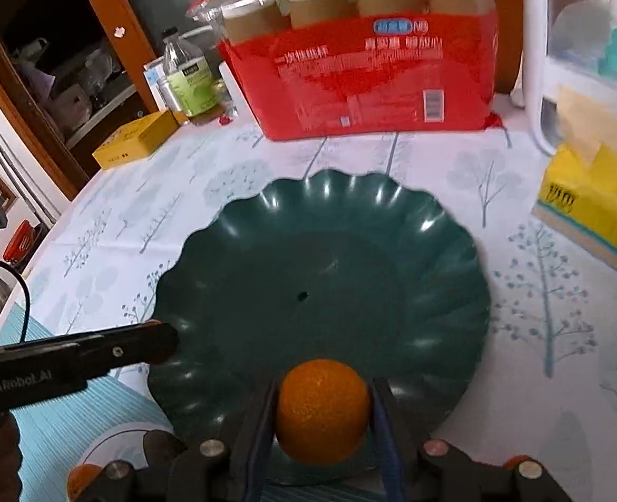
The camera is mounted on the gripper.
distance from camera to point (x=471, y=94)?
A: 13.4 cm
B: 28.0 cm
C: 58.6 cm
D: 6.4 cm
B
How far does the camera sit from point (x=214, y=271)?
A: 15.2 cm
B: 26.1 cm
B
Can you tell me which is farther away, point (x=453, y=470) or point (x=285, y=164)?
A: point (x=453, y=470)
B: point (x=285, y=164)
B
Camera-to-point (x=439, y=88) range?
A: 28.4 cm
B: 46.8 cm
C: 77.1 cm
A
